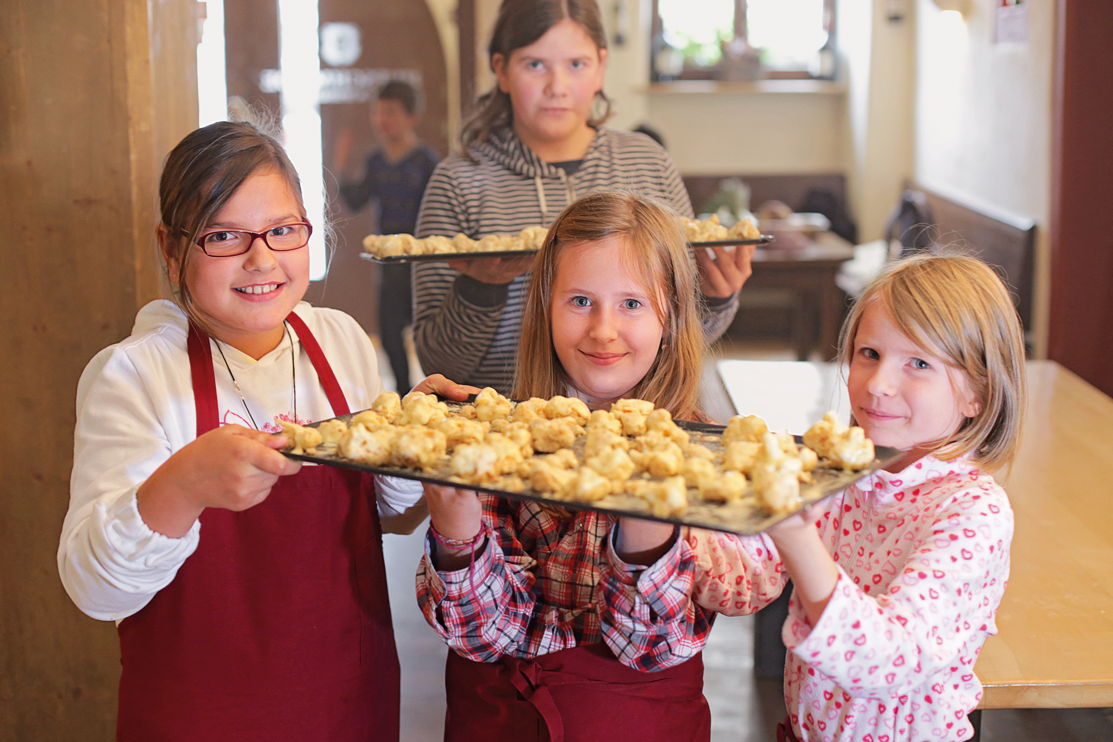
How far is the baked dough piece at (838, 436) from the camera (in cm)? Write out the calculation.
Edge pixels: (816, 423), (868, 464)
Physical size ~ 6.7 cm
Size in the image = sqrt((868 - 816)**2 + (464 - 423)**2) = 66 px
Focal length ~ 970 px
Depth = focal length * physical size / size in the image = 970 * 6.7 / 66 = 98.5 cm
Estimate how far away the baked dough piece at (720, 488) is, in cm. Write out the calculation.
Edge pixels: (698, 486), (746, 486)
Physical size ~ 4.6 cm
Size in the image = 746 - 698 = 48 px
Depth = focal length * physical size / size in the image = 970 * 4.6 / 48 = 93.0 cm
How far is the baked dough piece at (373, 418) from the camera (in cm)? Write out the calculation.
Edge pixels: (355, 414), (390, 424)
Physical size ~ 4.2 cm
Size in the image = sqrt((390 - 355)**2 + (424 - 414)**2) = 36 px
Depth = focal length * physical size / size in the image = 970 * 4.2 / 36 = 113.2 cm
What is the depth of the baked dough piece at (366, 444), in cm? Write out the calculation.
Edge pixels: (339, 441), (391, 450)
Physical size ~ 5.4 cm
Size in the image = sqrt((391 - 339)**2 + (450 - 441)**2) = 53 px
Depth = focal length * physical size / size in the image = 970 * 5.4 / 53 = 98.8 cm
